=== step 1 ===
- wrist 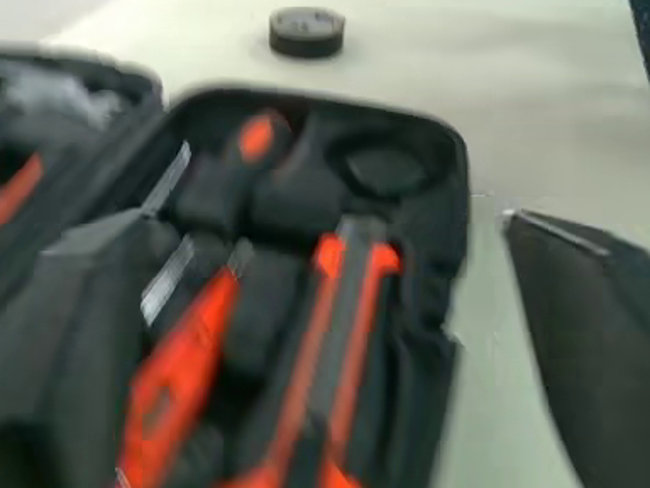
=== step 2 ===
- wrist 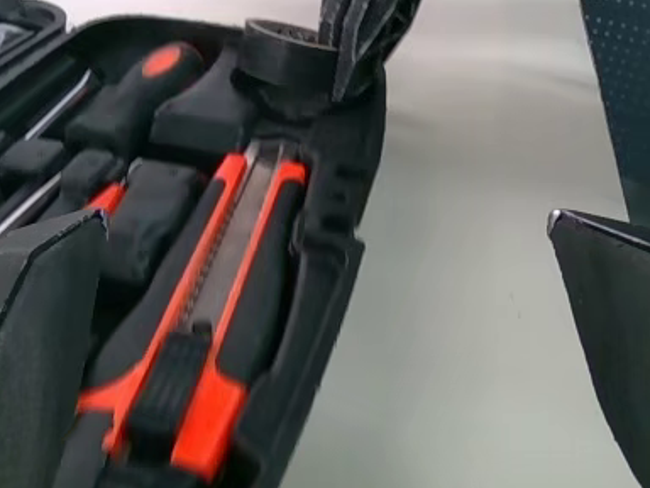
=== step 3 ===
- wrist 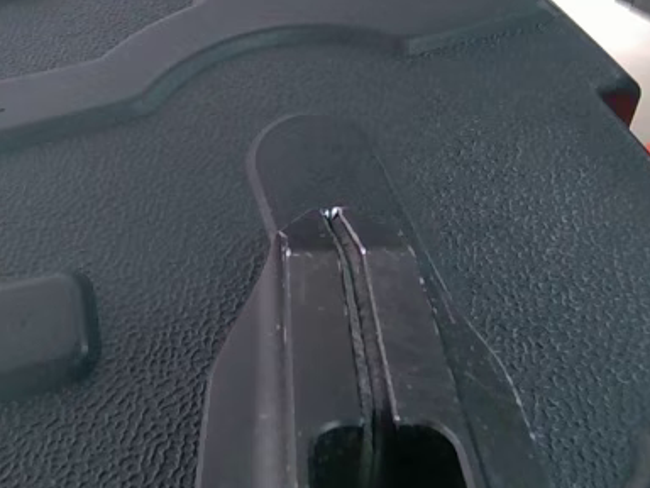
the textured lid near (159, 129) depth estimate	11.3 cm
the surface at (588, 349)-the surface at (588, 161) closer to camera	the surface at (588, 349)
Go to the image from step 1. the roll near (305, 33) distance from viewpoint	42.9 cm
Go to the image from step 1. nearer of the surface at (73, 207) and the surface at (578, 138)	the surface at (73, 207)
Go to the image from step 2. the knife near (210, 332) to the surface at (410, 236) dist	9.3 cm
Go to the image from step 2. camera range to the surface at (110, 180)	20.5 cm
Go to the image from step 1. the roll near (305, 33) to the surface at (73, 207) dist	23.7 cm
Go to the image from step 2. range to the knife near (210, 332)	16.1 cm
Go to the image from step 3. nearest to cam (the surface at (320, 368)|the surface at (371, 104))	the surface at (320, 368)
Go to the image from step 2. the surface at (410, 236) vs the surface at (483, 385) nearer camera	the surface at (483, 385)
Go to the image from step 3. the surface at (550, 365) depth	9.3 cm
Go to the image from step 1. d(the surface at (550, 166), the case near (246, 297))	19.2 cm
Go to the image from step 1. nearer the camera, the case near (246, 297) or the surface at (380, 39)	the case near (246, 297)
